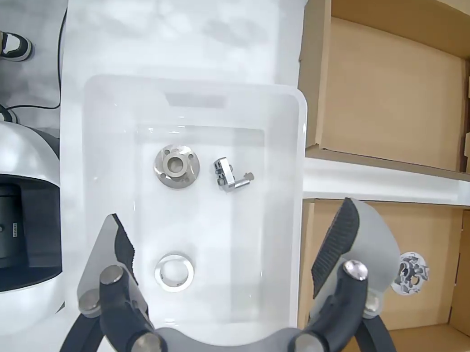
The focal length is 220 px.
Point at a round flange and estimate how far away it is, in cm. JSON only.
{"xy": [177, 167], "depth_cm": 27.7}
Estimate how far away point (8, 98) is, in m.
0.764
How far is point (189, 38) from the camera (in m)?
0.281
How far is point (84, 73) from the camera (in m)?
0.266
